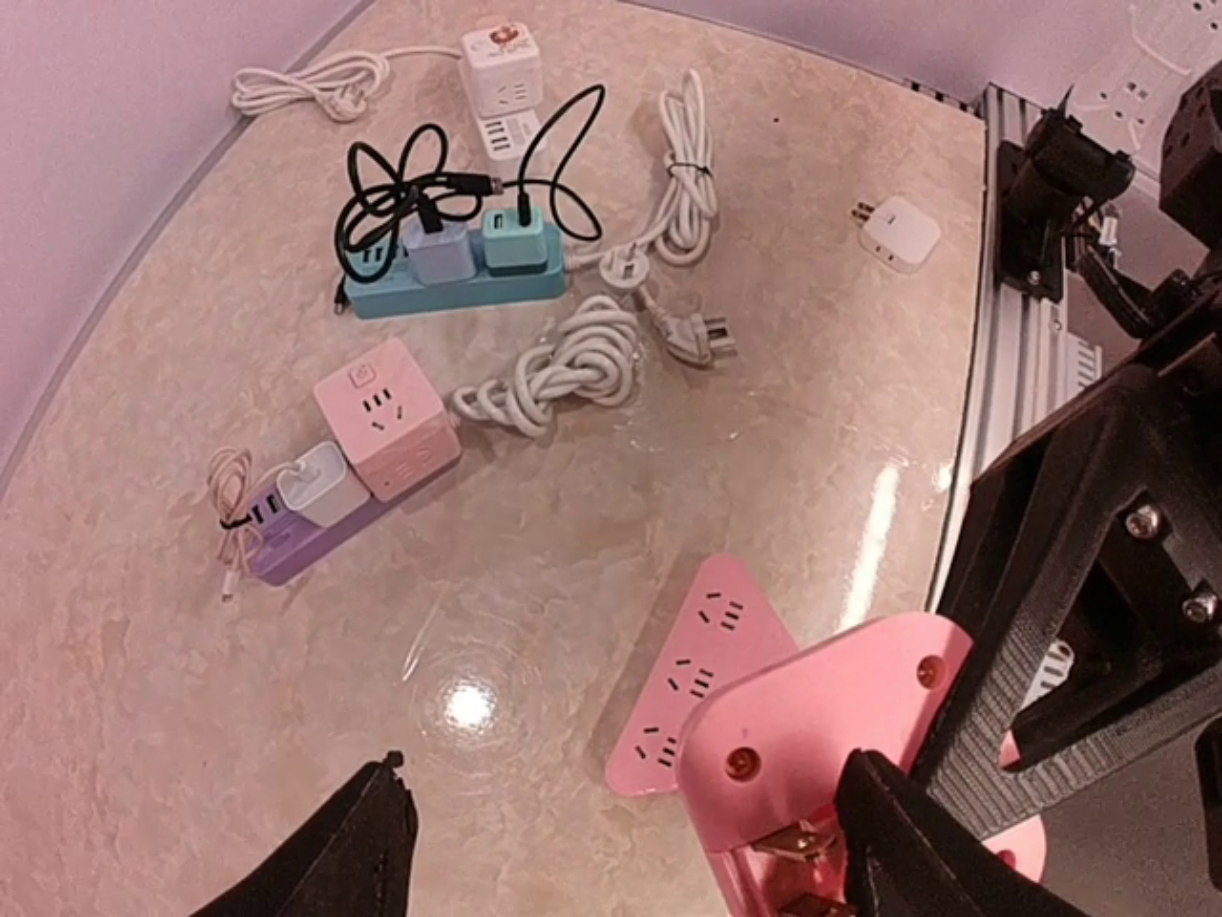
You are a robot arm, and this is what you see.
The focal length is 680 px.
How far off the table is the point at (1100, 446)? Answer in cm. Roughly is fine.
Relative to the table, the height of the point at (1100, 446) is 32 cm.

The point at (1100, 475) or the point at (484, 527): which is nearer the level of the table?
The one that's lower is the point at (484, 527).

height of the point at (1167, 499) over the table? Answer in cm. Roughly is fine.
Relative to the table, the height of the point at (1167, 499) is 32 cm.

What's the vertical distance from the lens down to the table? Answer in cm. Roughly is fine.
The camera is 41 cm above the table.

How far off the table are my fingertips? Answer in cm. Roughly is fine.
To bring its tips level with the table, the hand must descend 30 cm.

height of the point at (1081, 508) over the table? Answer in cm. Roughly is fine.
The point at (1081, 508) is 32 cm above the table.

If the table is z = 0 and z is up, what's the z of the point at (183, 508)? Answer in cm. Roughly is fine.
The point at (183, 508) is 0 cm above the table.

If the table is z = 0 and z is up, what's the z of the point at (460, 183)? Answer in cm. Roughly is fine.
Measured up from the table, the point at (460, 183) is at 10 cm.

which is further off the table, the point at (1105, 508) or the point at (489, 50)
The one that's higher is the point at (1105, 508).

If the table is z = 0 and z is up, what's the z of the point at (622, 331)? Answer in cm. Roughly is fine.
Relative to the table, the height of the point at (622, 331) is 3 cm.

